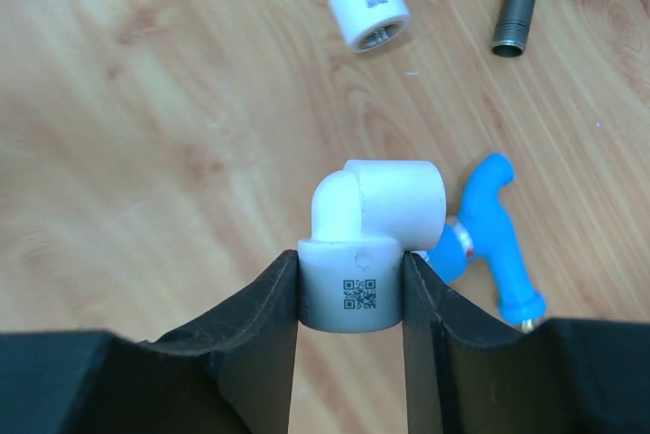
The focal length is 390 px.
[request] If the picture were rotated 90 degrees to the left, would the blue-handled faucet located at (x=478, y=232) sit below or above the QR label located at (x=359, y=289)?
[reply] above
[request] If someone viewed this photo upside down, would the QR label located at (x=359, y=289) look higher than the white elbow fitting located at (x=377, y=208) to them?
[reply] yes
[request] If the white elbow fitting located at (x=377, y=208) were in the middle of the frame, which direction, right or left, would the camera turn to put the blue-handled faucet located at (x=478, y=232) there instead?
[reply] right
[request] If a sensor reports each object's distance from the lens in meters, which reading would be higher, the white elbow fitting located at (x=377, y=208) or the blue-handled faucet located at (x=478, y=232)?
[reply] the blue-handled faucet
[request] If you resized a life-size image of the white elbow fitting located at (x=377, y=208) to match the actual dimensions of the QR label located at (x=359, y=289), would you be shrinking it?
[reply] yes
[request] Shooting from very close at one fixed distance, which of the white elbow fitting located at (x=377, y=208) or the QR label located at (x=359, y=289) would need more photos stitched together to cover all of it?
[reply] the white elbow fitting
